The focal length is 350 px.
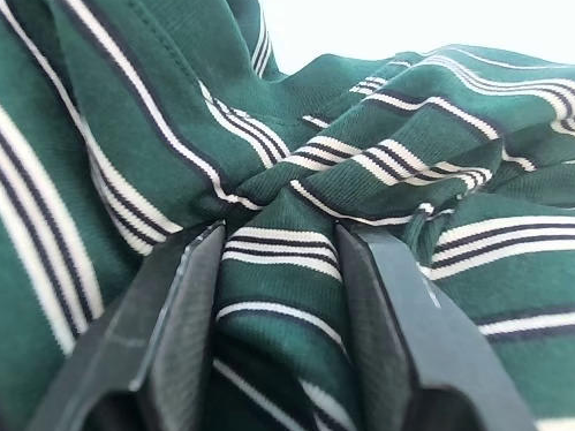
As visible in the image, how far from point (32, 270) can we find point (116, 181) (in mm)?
25

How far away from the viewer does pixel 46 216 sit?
2.75 inches

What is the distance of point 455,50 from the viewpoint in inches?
4.34

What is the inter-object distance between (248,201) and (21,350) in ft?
0.186

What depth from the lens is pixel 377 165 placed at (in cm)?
8.7

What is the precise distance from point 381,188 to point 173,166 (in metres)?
0.051

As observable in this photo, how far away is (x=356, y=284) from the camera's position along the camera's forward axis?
0.238ft

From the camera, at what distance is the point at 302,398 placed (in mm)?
68

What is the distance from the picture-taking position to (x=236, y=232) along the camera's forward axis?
0.089m

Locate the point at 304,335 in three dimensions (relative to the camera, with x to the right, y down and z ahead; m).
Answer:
(0.004, 0.025, 0.072)

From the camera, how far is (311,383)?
0.220ft

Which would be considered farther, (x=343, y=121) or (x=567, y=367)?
(x=343, y=121)

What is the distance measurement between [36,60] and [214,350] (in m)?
0.075

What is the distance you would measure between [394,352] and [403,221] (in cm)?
4.2

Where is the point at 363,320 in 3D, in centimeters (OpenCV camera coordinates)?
(1.5, 2.0, 6.8)

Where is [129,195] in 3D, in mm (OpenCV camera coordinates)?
(-36, -5, 78)

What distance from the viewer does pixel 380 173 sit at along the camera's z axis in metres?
0.087

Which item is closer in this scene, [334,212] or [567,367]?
[567,367]

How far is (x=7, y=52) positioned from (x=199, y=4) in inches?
1.76

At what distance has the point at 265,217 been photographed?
8.9 cm
